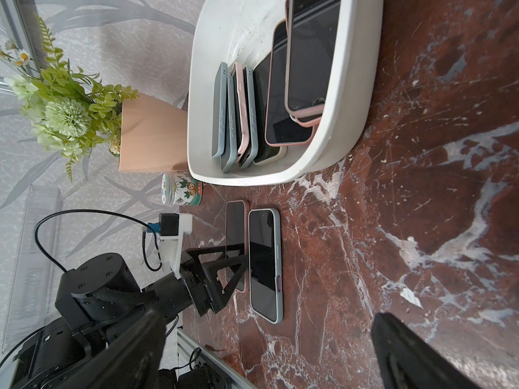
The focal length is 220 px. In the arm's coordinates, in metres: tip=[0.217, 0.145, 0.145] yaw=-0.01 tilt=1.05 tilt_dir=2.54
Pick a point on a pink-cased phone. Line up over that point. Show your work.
Pink-cased phone: pixel (237, 68)
Where the gripper would land: (415, 269)
Error right in the picture ≈ -0.241 m
Error up in the picture ≈ 0.258 m
Picture right, in the arm's axes = (cos(yaw), sin(yaw)) = (cos(-0.01), sin(-0.01)) = (1.000, -0.010)
Picture up, in the arm's axes = (-sin(yaw), cos(yaw)) = (0.010, 1.000)
Move = error right × picture right + error up × picture up = -0.241 × (1.000, -0.010) + 0.258 × (0.010, 1.000) = (-0.238, 0.260) m
New position = tip + move = (0.217, 0.145) + (-0.238, 0.260) = (-0.021, 0.405) m
Length of the move = √((-0.238)² + 0.260²) = 0.352 m
Already lined up (within 0.02 m)? 0.352 ≥ 0.02, so no
